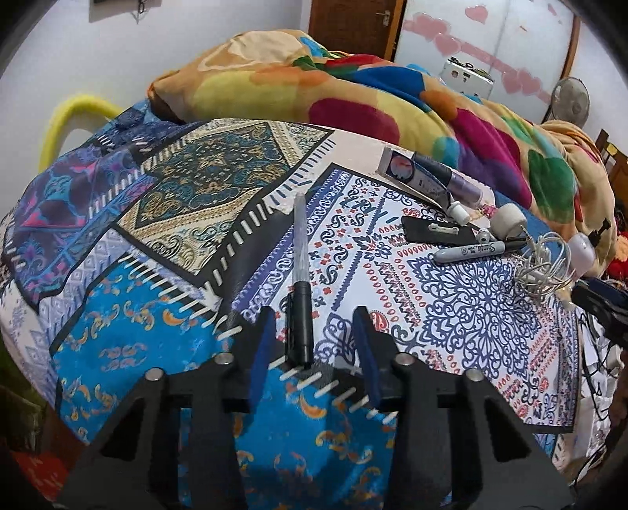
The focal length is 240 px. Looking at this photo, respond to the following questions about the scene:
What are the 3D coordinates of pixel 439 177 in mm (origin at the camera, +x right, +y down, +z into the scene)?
(124, -76, 208)

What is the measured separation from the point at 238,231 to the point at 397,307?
11.9cm

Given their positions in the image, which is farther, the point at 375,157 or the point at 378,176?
the point at 375,157

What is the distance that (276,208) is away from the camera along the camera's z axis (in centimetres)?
18.3

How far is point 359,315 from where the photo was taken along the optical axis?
11.2 centimetres

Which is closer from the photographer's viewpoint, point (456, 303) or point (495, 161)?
point (456, 303)

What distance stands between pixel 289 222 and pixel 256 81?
30.0cm

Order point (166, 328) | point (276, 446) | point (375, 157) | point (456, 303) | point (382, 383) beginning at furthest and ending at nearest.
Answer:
point (375, 157)
point (456, 303)
point (166, 328)
point (276, 446)
point (382, 383)

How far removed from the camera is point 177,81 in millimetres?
351

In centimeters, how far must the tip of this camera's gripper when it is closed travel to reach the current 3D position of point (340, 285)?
2.8

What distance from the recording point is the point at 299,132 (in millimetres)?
269

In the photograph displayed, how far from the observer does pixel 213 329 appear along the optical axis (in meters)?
0.12

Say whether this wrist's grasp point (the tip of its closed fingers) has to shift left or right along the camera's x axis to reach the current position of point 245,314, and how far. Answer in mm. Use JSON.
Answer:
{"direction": "left", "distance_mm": 39}

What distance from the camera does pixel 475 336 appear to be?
13.1cm

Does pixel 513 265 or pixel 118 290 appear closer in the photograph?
pixel 118 290

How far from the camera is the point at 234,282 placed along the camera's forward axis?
140mm

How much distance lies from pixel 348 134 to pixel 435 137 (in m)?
0.14

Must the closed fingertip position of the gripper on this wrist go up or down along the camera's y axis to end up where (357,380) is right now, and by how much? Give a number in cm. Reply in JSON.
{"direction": "down", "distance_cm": 3.3}

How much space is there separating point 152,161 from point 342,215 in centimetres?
23.0

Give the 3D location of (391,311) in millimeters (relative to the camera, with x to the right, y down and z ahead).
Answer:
(47, 35, 140)

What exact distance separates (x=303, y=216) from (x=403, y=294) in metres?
0.09

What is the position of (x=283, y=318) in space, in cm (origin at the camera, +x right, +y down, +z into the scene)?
(-1.8, 3.7, 13.2)

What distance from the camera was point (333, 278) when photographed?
0.493 ft

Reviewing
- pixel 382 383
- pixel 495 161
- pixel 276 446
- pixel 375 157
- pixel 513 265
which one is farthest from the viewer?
pixel 495 161

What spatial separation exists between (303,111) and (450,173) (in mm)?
224

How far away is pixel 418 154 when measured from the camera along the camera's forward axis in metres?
0.21

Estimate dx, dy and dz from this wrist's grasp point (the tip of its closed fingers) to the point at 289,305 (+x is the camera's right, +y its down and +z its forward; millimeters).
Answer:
(-14, -5, 6)
